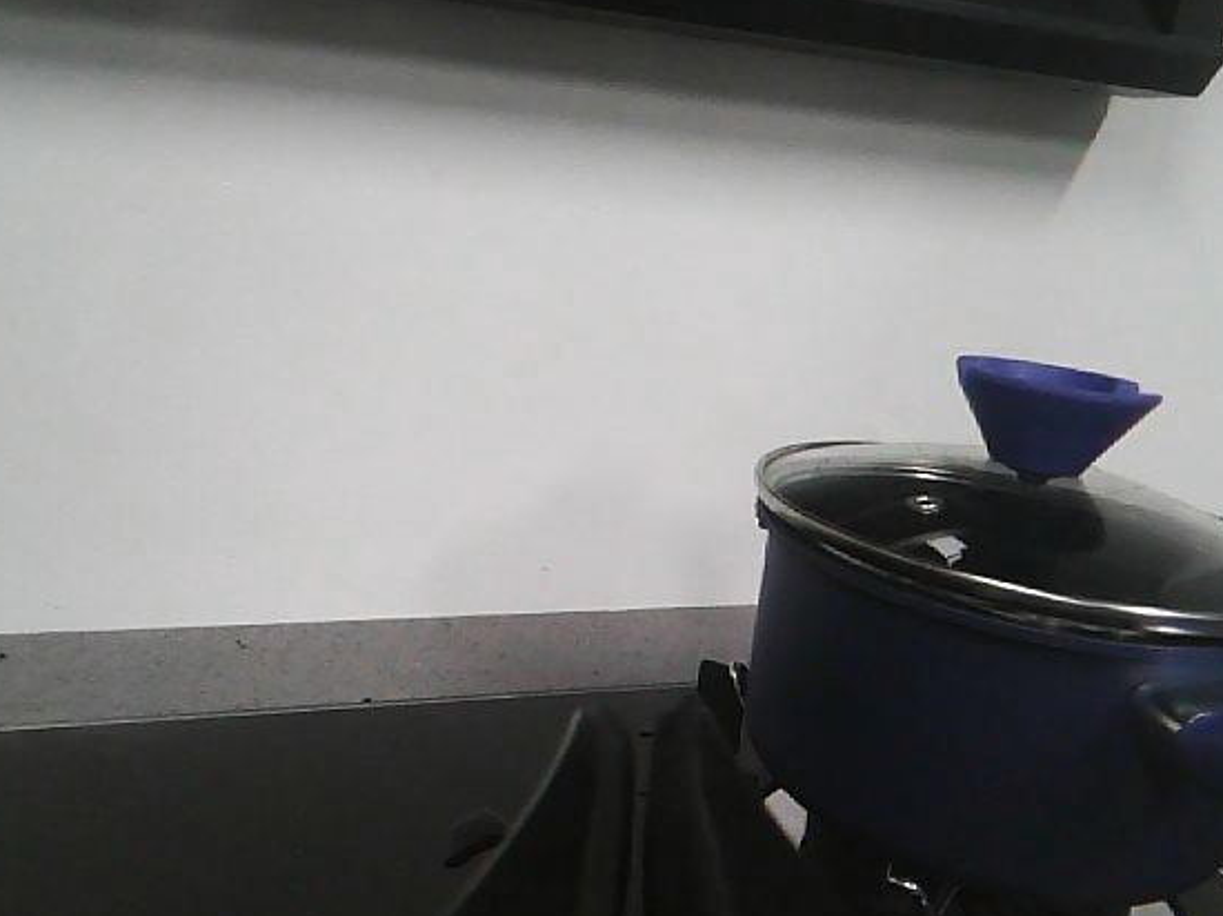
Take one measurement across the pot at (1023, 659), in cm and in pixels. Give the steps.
Actual size ≈ 15.9 cm
Edges: (1044, 899), (1068, 371)
Size in the image = sqrt((1068 - 1044)^2 + (899 - 371)^2) = 529 px
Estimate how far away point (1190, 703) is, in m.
0.268
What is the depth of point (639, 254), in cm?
55.3
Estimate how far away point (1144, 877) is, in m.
0.290
